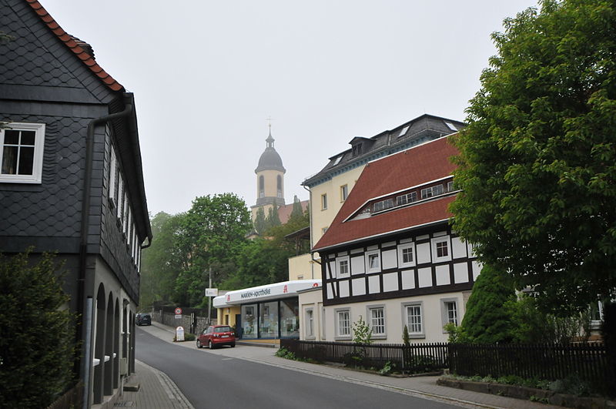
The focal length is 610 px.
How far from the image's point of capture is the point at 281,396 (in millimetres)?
15492

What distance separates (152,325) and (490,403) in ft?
208

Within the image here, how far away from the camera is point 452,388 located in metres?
16.4

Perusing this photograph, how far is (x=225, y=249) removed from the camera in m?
66.3

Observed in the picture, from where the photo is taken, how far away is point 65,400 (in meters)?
7.84

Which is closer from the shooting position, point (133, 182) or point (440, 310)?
point (133, 182)

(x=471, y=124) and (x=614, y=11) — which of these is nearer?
(x=614, y=11)

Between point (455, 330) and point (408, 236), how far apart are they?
742 centimetres

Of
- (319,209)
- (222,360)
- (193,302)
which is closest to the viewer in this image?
(222,360)

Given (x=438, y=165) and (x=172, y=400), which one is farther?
(x=438, y=165)

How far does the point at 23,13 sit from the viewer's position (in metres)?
11.2

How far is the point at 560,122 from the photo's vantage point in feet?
37.3

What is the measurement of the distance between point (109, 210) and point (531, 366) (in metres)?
10.2

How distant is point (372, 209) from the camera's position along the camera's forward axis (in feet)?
98.4

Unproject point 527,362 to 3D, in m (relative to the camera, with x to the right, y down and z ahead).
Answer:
(5.27, 3.78, 14.66)

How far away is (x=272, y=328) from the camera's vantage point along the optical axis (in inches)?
1649

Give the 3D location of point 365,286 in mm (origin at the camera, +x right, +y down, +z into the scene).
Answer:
(2634, 3783, 28109)

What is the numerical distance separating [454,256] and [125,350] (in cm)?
1272

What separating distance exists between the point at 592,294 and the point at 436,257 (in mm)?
13040

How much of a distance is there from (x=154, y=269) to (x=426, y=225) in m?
58.3

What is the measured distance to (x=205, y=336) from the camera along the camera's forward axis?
39.9 m

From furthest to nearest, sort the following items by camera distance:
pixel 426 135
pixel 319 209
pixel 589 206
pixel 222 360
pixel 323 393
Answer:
1. pixel 319 209
2. pixel 426 135
3. pixel 222 360
4. pixel 323 393
5. pixel 589 206

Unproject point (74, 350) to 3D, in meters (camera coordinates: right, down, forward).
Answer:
(-3.38, 2.11, 8.86)
